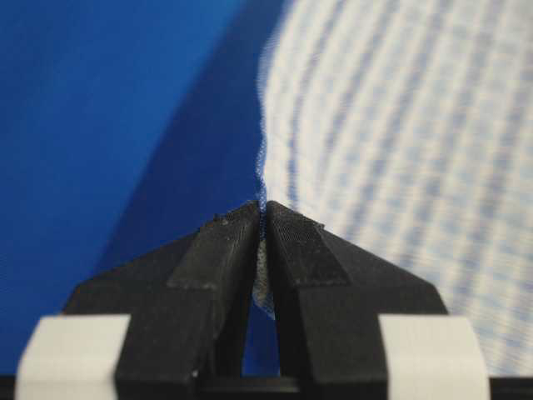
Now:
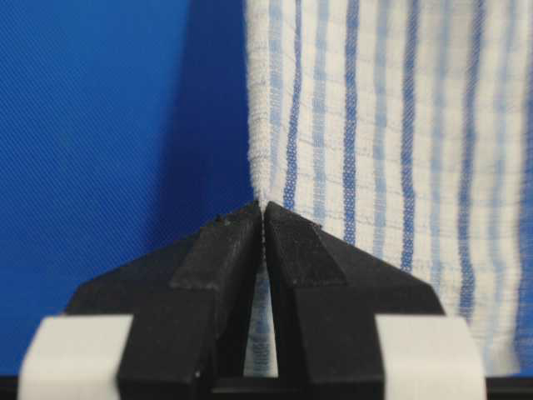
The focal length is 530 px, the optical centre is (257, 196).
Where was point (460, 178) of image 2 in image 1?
out of view
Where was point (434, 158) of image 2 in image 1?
out of view
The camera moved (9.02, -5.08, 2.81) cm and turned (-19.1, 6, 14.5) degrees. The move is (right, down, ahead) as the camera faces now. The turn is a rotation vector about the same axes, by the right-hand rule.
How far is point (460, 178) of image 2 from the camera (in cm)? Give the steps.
In image 1: out of view, so can't triangulate
Estimated depth ≈ 21.9 cm
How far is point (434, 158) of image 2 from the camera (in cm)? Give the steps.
In image 1: out of view, so can't triangulate
Estimated depth ≈ 21.8 cm
